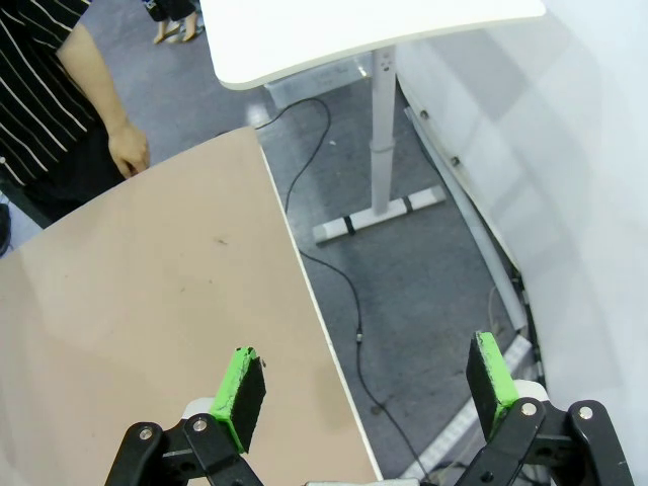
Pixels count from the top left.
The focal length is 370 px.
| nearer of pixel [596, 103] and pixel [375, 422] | pixel [596, 103] |
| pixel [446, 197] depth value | 132.3 centimeters |
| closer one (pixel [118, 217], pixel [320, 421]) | pixel [320, 421] |
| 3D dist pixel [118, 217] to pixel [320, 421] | 33.7 centimeters |
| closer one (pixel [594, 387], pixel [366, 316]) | pixel [594, 387] |
